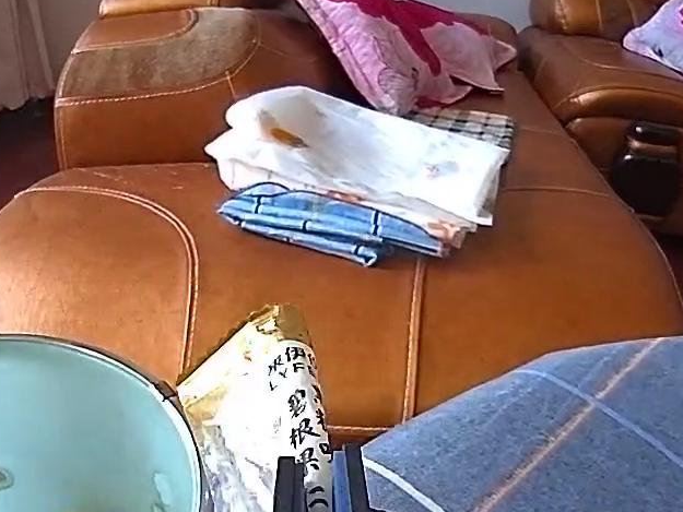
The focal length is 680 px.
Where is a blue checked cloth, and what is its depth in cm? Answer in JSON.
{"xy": [306, 219], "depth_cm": 82.9}
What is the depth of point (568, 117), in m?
1.569
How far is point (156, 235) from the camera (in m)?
0.870
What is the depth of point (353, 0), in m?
1.284
